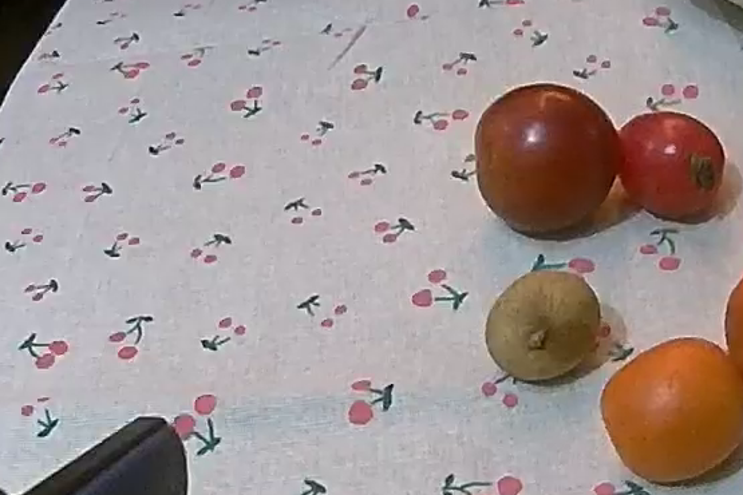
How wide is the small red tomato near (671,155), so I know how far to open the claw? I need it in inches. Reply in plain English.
Maybe 1 inch.

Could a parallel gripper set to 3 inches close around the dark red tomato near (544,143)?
Yes

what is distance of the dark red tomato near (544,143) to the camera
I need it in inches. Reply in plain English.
11 inches from the camera.

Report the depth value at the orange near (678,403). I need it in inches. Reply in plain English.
Depth: 8 inches.

